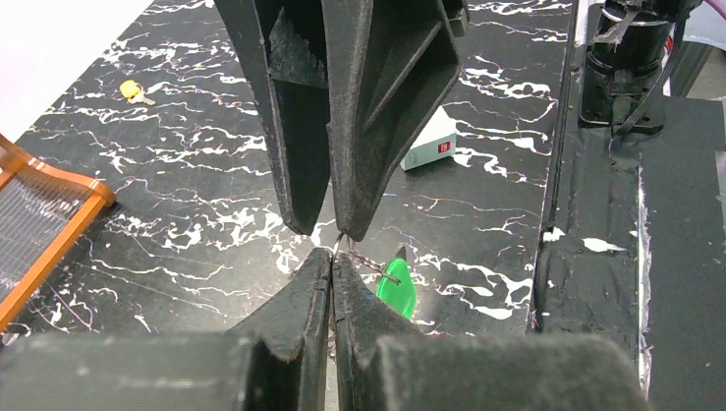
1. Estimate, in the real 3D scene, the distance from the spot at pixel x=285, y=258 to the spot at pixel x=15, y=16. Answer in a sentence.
The spot at pixel x=285, y=258 and the spot at pixel x=15, y=16 are 561 millimeters apart.
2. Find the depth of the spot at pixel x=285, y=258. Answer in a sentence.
The z-distance from the camera to the spot at pixel x=285, y=258 is 389 millimeters.
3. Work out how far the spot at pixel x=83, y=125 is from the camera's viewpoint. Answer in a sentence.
The camera sees the spot at pixel x=83, y=125 at a depth of 575 millimeters.
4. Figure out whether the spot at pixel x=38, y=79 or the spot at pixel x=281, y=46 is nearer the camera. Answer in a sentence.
Of the spot at pixel x=281, y=46 and the spot at pixel x=38, y=79, nearest the camera position is the spot at pixel x=281, y=46.
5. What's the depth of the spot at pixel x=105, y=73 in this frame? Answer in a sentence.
The spot at pixel x=105, y=73 has a depth from the camera of 647 millimeters.
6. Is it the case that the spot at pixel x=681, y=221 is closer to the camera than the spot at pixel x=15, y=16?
Yep.
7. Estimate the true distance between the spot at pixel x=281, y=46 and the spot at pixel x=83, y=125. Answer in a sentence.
In the real scene, the spot at pixel x=281, y=46 and the spot at pixel x=83, y=125 are separated by 574 millimeters, point to point.
